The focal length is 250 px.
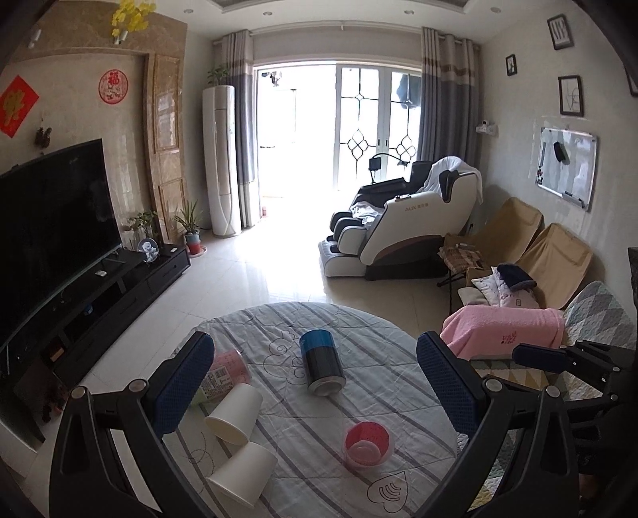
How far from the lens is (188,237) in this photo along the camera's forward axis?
219.8 cm

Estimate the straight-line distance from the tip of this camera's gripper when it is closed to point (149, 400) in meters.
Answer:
0.091

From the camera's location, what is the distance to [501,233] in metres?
1.511

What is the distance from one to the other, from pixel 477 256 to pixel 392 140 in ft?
5.359

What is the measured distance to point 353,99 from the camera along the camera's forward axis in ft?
7.523

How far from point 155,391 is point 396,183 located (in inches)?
92.35

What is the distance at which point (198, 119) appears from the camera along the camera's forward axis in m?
2.180

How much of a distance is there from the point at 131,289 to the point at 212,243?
1225mm

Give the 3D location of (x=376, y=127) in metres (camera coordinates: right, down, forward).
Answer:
(0.712, -1.515, 2.398)

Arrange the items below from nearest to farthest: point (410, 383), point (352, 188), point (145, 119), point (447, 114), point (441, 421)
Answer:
point (441, 421) < point (410, 383) < point (145, 119) < point (447, 114) < point (352, 188)

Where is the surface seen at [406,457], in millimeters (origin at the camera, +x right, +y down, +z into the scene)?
(141, 294, 261)

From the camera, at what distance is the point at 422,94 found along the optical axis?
6.137 feet

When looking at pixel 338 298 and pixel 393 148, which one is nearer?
pixel 338 298

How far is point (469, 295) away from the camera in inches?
46.14

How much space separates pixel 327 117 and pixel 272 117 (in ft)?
2.601

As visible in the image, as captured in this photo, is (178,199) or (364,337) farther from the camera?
(178,199)

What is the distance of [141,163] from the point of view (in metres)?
1.620

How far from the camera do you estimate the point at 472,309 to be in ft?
2.559

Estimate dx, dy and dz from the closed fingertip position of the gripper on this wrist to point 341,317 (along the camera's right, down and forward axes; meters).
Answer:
(0.065, 0.092, 0.419)

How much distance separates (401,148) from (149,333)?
2.962 meters

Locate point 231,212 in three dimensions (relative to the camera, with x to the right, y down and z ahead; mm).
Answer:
(-913, -558, 2619)

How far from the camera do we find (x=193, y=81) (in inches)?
73.14

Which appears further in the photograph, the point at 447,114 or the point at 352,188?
the point at 352,188

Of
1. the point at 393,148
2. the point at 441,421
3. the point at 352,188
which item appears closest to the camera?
the point at 441,421

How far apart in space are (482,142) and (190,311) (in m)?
3.142

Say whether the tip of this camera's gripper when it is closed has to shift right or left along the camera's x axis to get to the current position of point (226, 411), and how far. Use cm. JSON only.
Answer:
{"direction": "left", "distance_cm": 11.9}

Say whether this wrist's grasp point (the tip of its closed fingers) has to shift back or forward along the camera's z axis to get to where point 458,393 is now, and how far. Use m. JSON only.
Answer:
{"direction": "back", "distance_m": 0.065}
